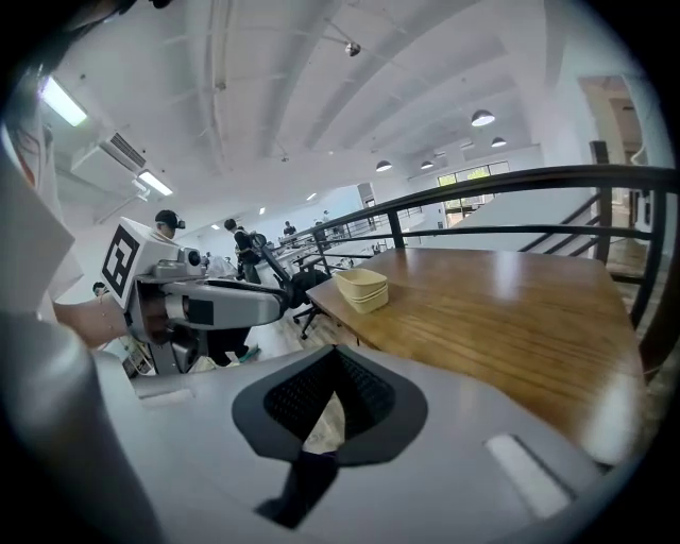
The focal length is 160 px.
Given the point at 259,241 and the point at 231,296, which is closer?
the point at 231,296

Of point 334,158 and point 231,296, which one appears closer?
point 231,296

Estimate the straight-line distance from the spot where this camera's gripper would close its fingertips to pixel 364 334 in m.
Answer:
0.280

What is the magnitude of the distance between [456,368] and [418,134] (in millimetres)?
6225

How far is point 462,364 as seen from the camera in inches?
7.72

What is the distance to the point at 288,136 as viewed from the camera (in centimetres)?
326.2

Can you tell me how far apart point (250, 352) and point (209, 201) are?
14.271 ft

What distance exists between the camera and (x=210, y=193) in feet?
11.525

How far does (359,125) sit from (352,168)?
1.407 meters

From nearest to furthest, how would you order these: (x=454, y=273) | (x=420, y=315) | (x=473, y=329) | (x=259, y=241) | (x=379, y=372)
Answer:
(x=379, y=372)
(x=473, y=329)
(x=420, y=315)
(x=454, y=273)
(x=259, y=241)

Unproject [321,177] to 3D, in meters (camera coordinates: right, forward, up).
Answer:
(-0.521, 4.539, 2.797)

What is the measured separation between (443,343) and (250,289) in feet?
1.059

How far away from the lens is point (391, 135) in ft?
13.171

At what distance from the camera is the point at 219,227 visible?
410.7cm

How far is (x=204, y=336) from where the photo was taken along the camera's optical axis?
0.134 m

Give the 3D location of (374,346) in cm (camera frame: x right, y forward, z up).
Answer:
(7.7, 31.9, -16.7)

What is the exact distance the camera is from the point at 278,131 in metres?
2.952

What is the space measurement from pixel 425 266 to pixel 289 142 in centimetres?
472.6

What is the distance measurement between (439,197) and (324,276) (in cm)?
127.7

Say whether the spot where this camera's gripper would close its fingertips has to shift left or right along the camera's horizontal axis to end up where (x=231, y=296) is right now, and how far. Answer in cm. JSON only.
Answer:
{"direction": "left", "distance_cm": 7.8}

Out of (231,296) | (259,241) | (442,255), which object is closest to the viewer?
(231,296)

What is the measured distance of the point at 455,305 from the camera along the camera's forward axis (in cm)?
32.9

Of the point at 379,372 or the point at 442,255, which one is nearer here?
the point at 379,372

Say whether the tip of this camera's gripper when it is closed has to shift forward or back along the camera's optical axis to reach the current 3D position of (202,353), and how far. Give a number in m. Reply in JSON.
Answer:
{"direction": "forward", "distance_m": 0.029}

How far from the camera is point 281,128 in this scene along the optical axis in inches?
113.53

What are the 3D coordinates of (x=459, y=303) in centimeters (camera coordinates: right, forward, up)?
(29.2, 32.9, -8.3)

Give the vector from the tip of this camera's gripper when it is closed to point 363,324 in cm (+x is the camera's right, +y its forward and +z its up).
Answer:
(7.2, 28.5, -8.9)
